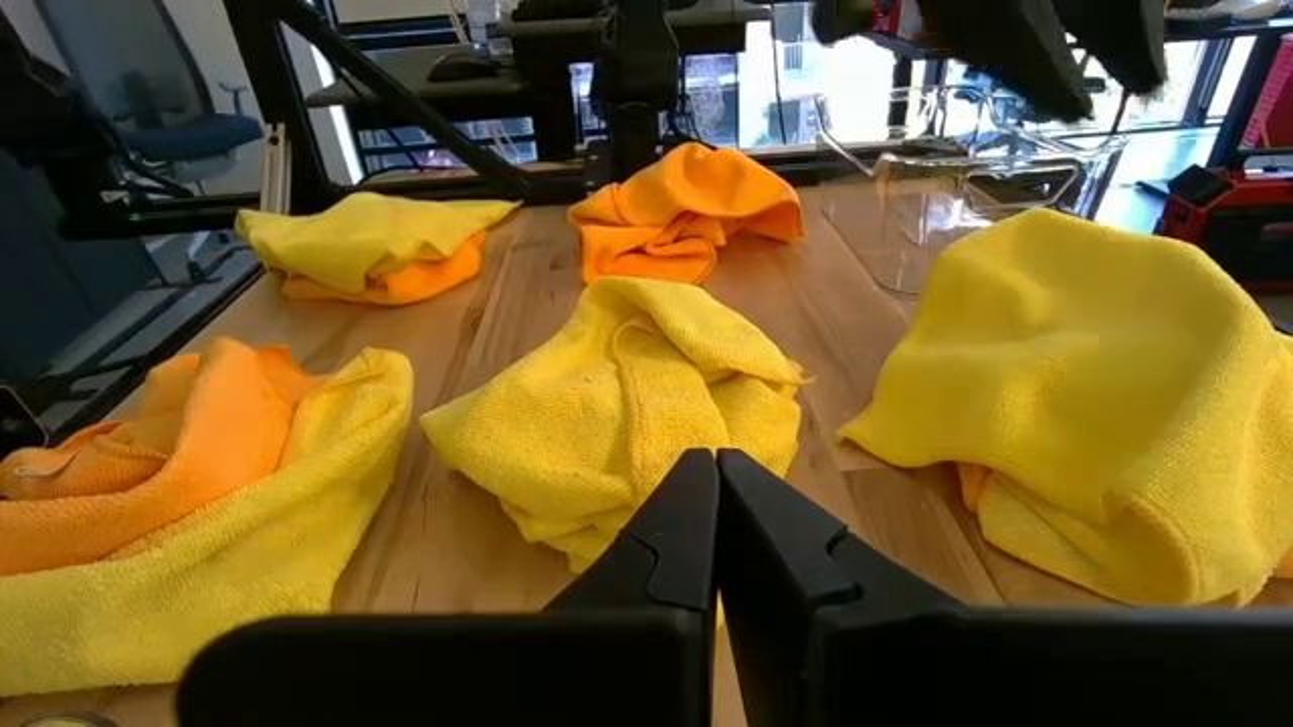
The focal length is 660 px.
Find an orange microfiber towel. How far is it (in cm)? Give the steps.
Pixel: (657, 221)
Endpoints: (582, 259), (776, 177)
Apparent size = √((776 - 582)² + (259 - 177)²) = 211 px
Actual size ≈ 18.5 cm
Distance = focal length · actual size / apparent size = 660 · 18.5 / 211 = 57.9 cm
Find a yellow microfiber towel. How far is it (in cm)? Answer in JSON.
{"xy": [657, 376], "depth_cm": 31.4}
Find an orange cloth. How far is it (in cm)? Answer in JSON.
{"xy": [106, 487], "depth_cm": 25.8}
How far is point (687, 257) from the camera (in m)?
0.566
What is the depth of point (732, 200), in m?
0.567
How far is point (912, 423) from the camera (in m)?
0.331
